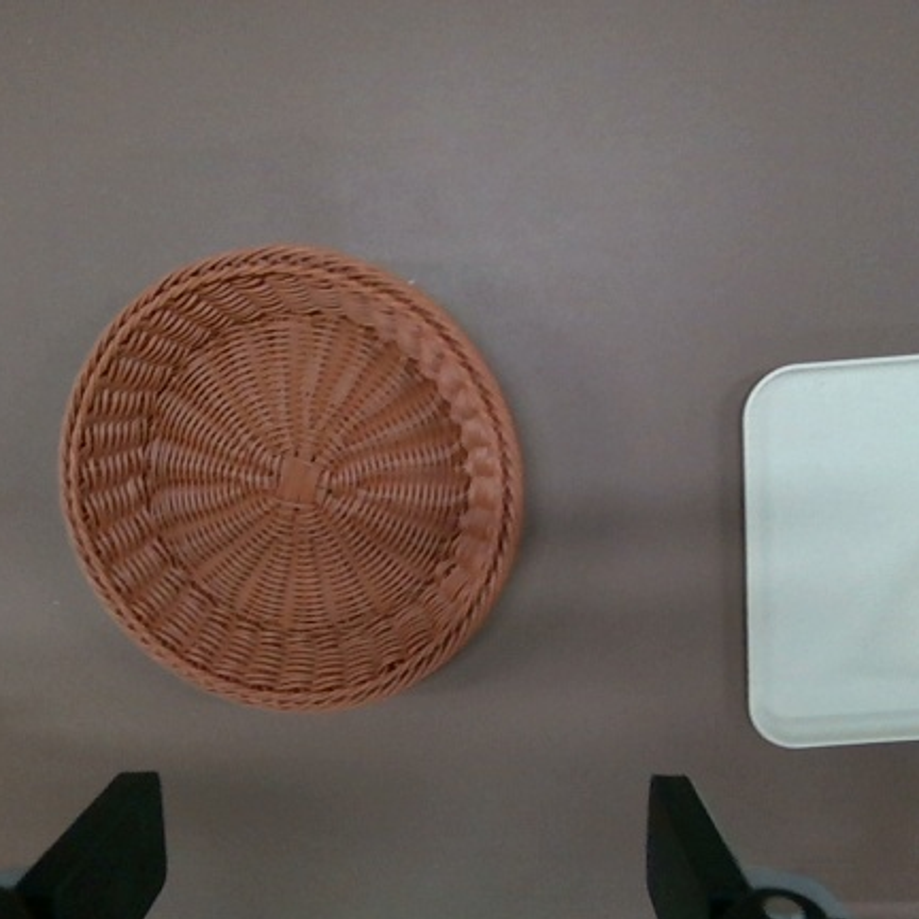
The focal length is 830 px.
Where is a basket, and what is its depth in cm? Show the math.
Position in the image: (290, 452)
Opposite edges: (292, 247), (292, 709)
Size in pixels = 709 − 247 = 462 px
Actual size ≈ 29.0 cm
Depth = focal length × actual size ÷ size in pixels = 830 × 29.0 ÷ 462 = 52.1 cm
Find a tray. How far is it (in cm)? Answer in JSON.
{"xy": [873, 452], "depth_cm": 54.0}
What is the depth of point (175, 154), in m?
0.53
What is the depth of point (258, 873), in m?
0.63
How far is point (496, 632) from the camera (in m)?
0.58
